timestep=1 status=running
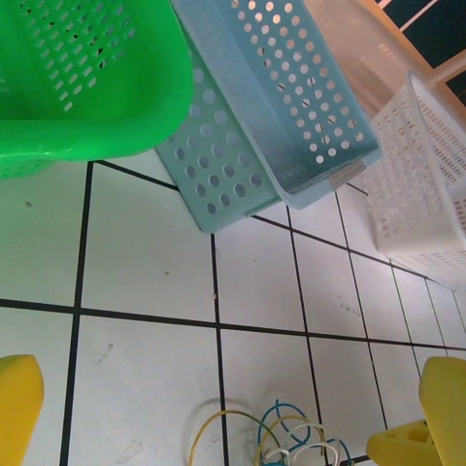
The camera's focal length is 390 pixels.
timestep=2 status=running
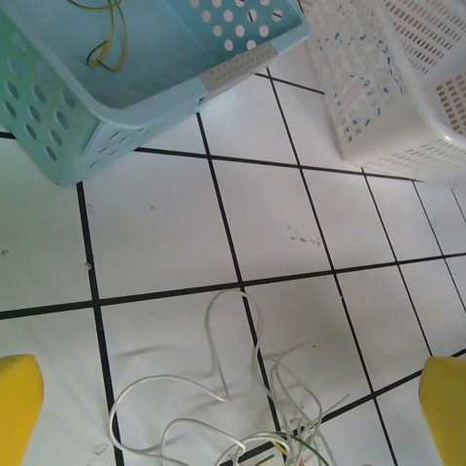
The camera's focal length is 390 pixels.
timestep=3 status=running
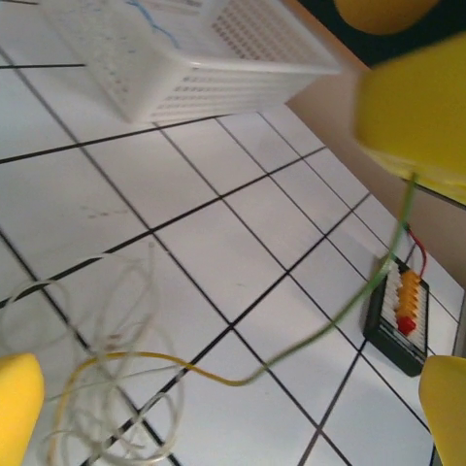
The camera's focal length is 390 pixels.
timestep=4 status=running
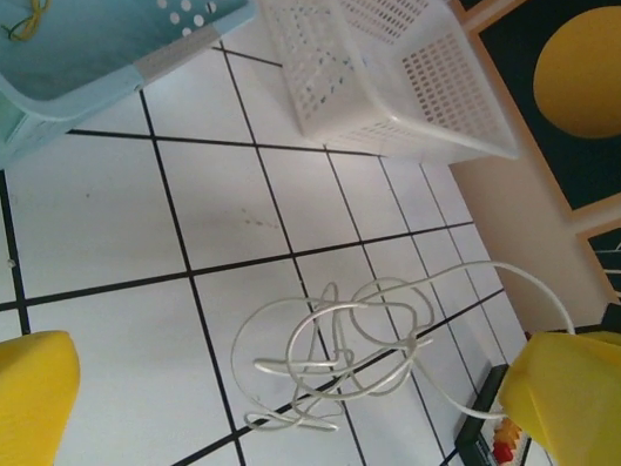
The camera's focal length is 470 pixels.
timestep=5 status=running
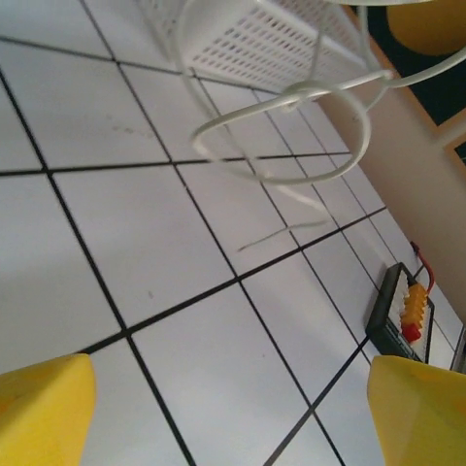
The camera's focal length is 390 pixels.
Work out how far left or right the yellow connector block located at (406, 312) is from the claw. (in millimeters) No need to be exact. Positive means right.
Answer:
183
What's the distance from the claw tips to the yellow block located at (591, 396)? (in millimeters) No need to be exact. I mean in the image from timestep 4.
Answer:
51
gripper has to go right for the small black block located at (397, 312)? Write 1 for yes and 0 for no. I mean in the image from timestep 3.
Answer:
1
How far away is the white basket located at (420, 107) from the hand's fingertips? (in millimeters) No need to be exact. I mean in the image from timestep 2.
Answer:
277
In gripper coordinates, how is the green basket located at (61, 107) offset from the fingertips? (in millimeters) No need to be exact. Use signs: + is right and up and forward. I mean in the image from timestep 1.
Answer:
(-98, 40, 165)
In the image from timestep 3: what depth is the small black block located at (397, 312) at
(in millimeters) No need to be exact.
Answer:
401
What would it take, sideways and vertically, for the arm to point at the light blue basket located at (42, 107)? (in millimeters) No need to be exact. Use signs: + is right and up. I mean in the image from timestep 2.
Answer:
(-86, 47)
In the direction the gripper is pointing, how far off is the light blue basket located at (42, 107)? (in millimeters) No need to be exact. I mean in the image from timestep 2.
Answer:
114
